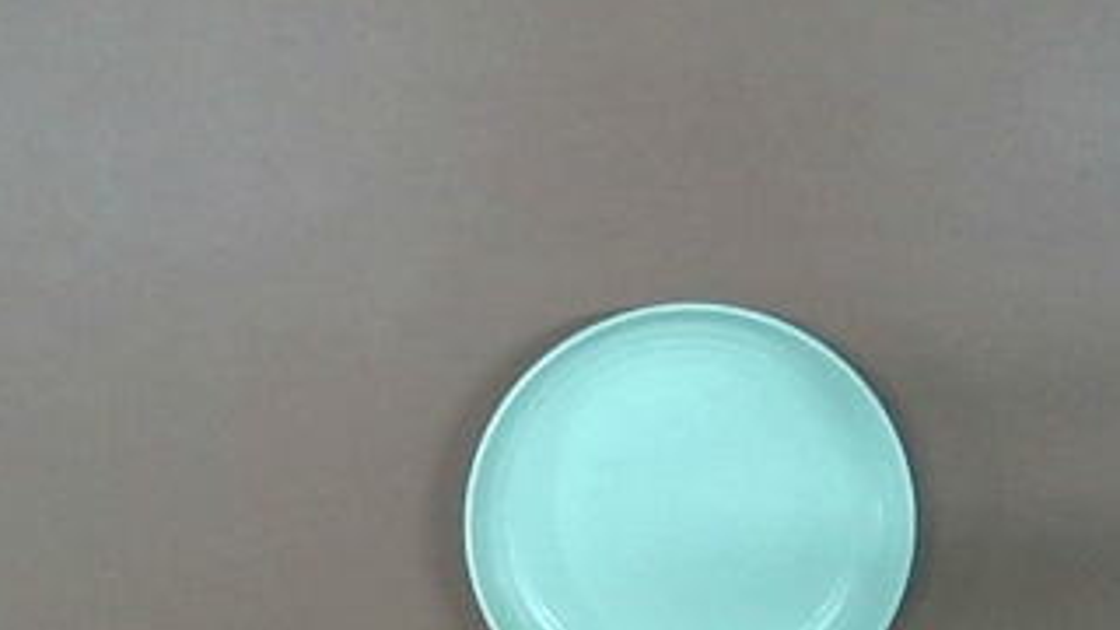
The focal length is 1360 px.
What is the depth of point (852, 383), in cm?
59.4
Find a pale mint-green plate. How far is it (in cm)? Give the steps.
Pixel: (694, 491)
Endpoints: (467, 525), (915, 525)
Apparent size = 915 - 467 = 448 px
True size ≈ 20.0 cm
Depth = focal length * true size / apparent size = 1360 * 20.0 / 448 = 60.7 cm
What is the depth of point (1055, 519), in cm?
63.0
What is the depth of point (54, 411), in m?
0.62
